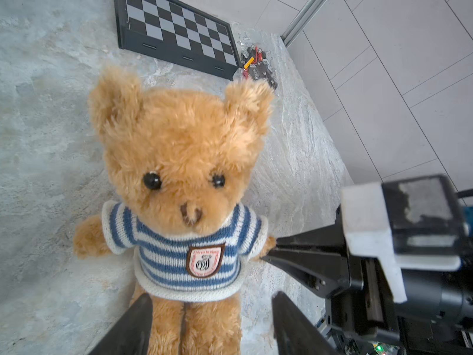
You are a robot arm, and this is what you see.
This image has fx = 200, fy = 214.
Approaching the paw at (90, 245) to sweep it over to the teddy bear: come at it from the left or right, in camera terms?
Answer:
Left.
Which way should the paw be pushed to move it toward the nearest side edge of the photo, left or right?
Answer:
Left.
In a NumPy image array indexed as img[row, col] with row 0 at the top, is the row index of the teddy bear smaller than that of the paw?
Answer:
Yes.
